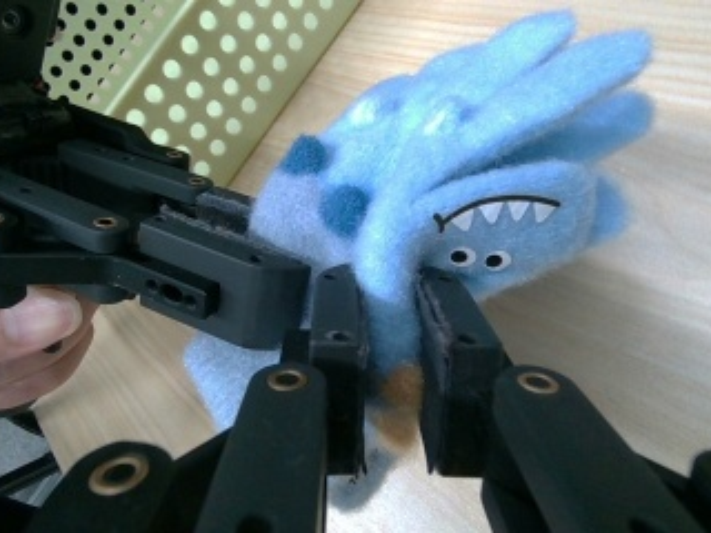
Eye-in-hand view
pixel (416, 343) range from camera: 9 centimeters
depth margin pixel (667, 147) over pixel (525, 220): 9 centimeters
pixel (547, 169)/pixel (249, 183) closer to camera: pixel (547, 169)
